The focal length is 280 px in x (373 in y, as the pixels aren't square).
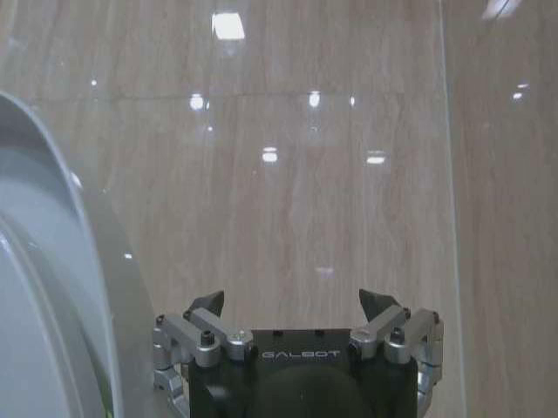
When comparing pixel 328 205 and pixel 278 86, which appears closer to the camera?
pixel 328 205

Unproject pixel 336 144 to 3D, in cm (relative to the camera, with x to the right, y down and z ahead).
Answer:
(10.6, -10.0, 55.6)

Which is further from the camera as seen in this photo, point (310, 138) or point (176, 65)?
point (176, 65)

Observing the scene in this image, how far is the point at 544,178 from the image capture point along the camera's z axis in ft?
1.057

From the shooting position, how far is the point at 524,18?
37.3 centimetres

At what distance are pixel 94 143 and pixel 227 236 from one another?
364 millimetres

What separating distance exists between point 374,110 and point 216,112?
0.327m

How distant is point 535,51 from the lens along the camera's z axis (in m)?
0.351

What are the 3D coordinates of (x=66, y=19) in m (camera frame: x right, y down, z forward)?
(-0.556, -0.374, 0.728)

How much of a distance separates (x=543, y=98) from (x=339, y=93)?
12.71 inches

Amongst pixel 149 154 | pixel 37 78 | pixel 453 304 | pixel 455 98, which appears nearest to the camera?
pixel 453 304

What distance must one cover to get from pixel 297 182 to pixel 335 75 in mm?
193

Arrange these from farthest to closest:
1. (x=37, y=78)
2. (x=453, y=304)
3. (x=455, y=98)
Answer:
1. (x=37, y=78)
2. (x=455, y=98)
3. (x=453, y=304)

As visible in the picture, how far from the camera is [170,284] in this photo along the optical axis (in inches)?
21.52

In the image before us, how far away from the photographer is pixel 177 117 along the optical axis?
0.619 m

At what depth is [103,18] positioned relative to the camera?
0.709 meters

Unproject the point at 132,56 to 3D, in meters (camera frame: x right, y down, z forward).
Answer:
(-0.352, -0.278, 0.668)

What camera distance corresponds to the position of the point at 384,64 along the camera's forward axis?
582 mm

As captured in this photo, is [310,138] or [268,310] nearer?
[268,310]

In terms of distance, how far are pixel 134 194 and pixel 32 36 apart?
478 mm

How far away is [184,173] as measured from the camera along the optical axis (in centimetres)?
58.5

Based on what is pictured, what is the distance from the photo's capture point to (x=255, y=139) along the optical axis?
579 mm

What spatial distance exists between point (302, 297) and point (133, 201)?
379 millimetres
